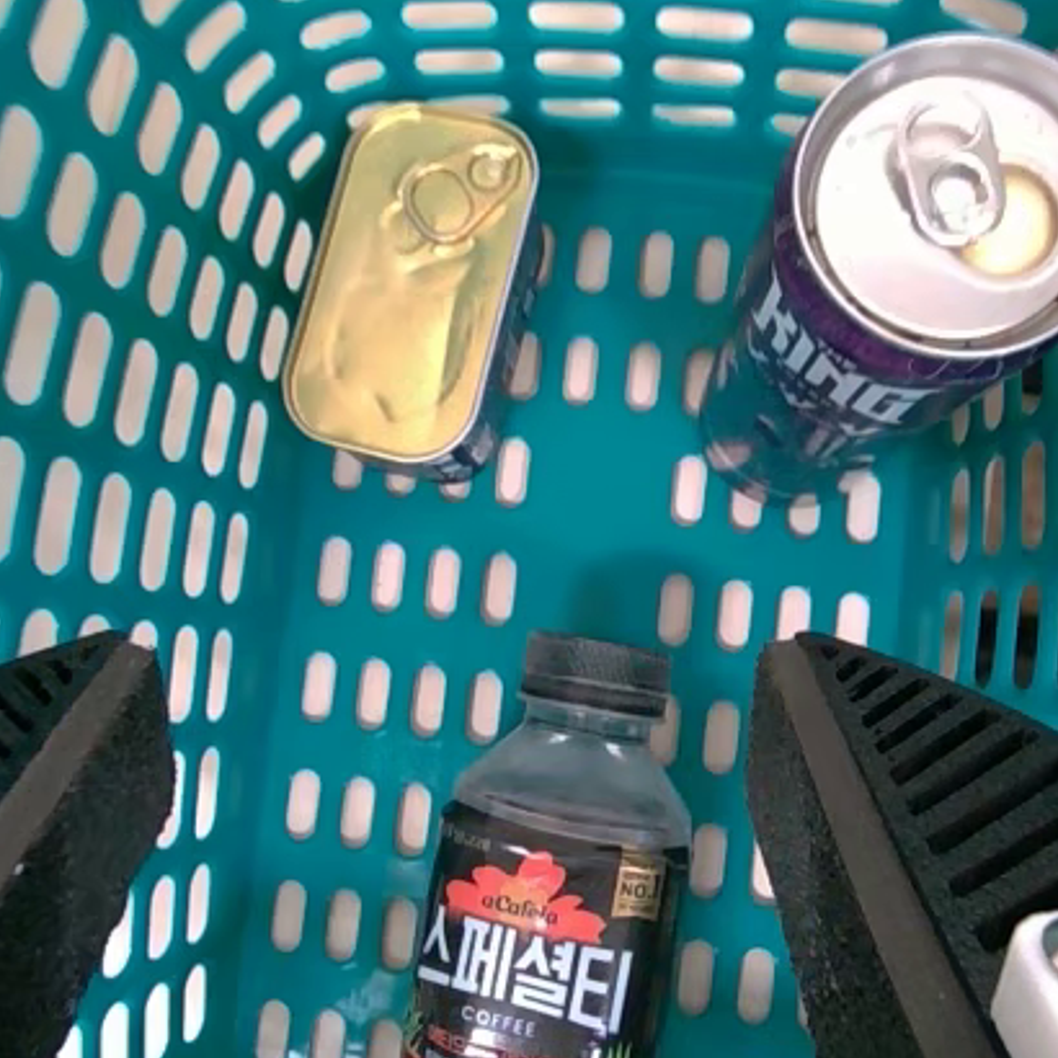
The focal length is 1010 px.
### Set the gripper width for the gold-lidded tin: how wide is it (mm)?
56 mm

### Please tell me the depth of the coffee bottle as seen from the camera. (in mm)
241 mm

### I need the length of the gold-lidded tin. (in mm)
105 mm

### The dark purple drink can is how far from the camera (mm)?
167 mm

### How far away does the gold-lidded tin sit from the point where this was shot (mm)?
280 mm

